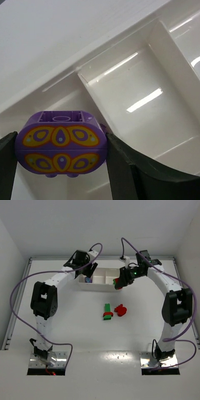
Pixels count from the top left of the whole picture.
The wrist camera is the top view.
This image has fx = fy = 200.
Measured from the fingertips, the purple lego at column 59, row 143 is 2.7 cm away.
